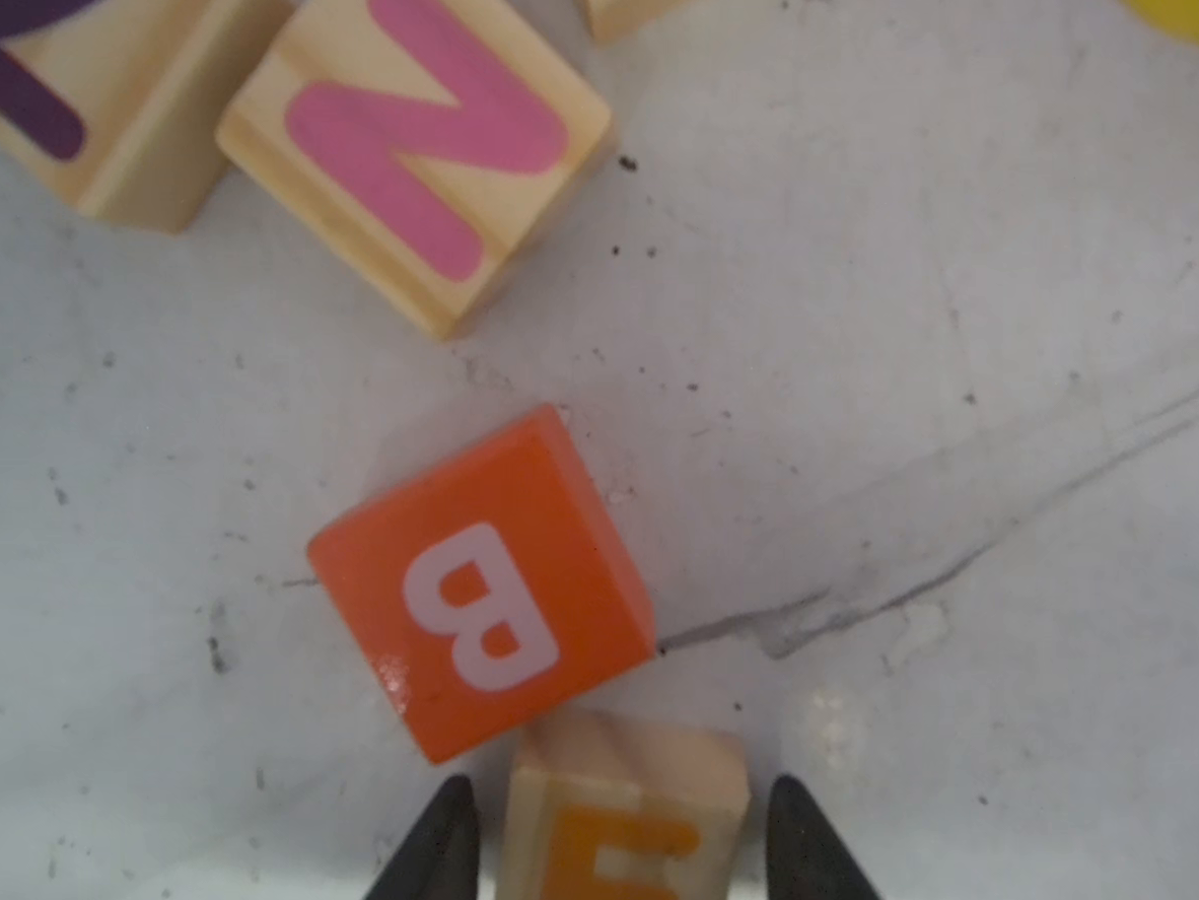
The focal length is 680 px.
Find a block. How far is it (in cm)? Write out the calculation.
Position in the image: (419, 127)
Edge pixels: (315, 231), (514, 11)
Size in the image = √((514 − 315)² + (231 − 11)²) = 297 px
Real size ≈ 2.9 cm
Depth = focal length × real size ÷ size in the image = 680 × 2.9 ÷ 297 = 6.6 cm
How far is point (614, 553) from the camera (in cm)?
8.2
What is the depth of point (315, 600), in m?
0.093
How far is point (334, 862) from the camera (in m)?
0.100
